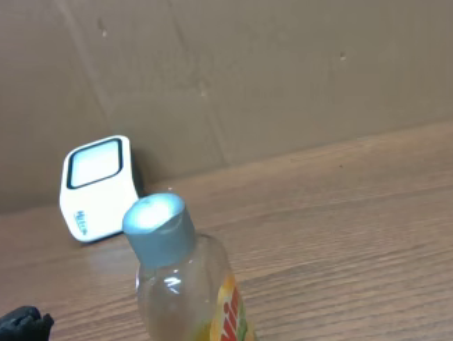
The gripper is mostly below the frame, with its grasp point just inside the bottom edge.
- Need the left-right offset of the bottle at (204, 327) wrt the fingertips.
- 4.1 cm left
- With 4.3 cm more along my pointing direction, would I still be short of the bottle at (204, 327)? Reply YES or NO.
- YES
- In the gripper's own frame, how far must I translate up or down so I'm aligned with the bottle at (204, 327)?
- 9.4 cm down
